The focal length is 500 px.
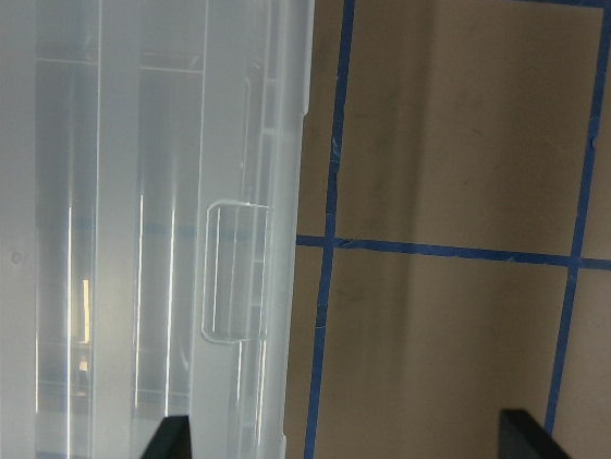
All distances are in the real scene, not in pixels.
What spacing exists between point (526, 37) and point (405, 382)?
345 millimetres

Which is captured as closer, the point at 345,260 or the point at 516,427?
the point at 516,427

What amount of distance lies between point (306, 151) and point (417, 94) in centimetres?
11.5

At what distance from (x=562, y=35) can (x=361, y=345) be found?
344 mm

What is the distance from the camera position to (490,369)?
496 millimetres

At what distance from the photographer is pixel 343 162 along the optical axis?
18.67 inches

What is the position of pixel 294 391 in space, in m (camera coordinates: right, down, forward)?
(-0.011, 0.162, 0.499)

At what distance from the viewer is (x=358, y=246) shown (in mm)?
483

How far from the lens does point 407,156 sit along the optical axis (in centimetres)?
47.4

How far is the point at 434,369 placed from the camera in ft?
1.628

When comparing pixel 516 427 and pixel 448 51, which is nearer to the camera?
pixel 516 427

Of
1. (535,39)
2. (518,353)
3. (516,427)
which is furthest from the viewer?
(518,353)

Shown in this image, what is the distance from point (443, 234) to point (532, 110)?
0.140 m

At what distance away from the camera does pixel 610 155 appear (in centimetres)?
47.3

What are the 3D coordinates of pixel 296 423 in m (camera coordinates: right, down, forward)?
(-0.009, 0.195, 0.502)

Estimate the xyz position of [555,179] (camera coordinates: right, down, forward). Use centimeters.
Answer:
(23.7, -4.7, 47.6)

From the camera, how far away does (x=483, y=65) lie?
46.4cm

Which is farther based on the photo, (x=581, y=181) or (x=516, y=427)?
(x=581, y=181)

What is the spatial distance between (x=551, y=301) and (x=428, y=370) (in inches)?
5.40

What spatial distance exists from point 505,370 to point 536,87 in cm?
27.3

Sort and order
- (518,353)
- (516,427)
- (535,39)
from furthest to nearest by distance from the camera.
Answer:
1. (518,353)
2. (535,39)
3. (516,427)

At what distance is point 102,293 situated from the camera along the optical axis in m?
0.436

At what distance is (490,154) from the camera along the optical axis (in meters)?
0.473
